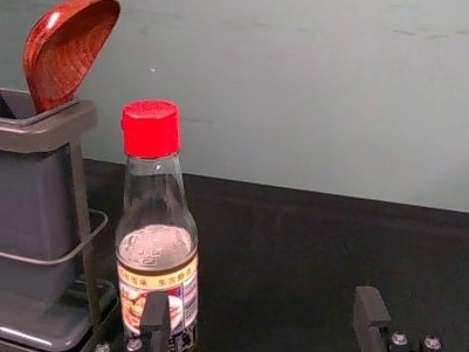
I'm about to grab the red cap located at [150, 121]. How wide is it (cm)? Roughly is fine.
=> 3 centimeters
